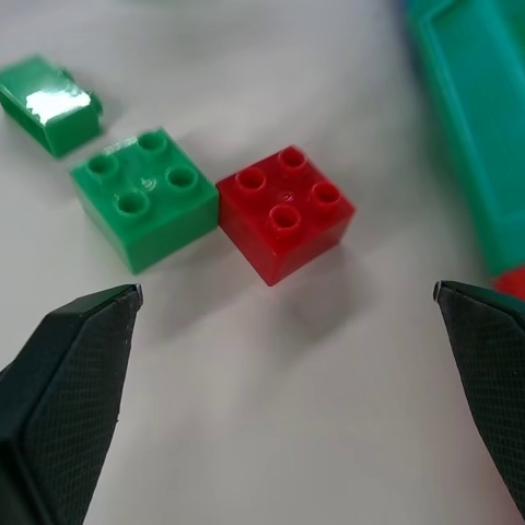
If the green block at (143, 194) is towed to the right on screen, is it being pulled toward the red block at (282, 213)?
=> yes
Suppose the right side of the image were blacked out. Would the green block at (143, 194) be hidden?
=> no
